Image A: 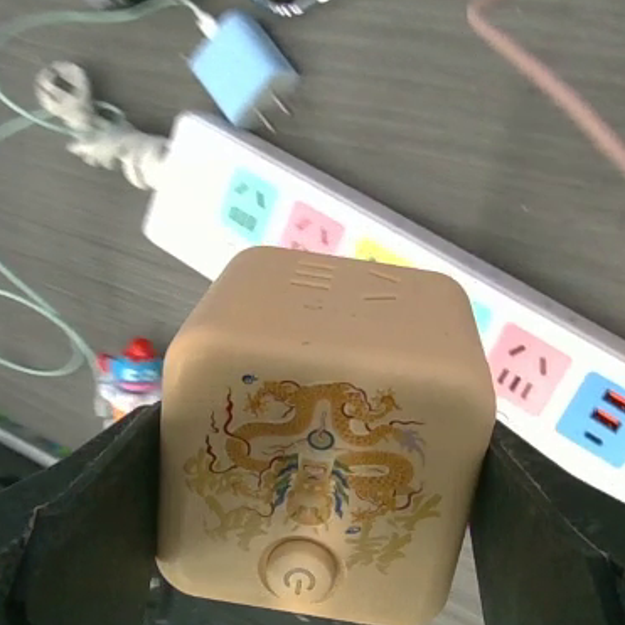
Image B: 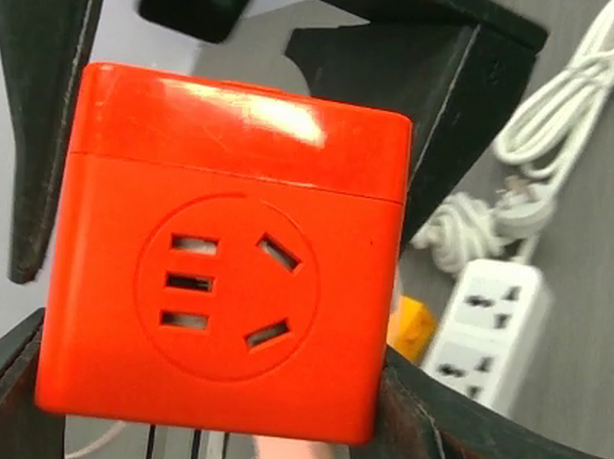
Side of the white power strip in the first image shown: right.
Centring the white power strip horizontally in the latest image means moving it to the left.
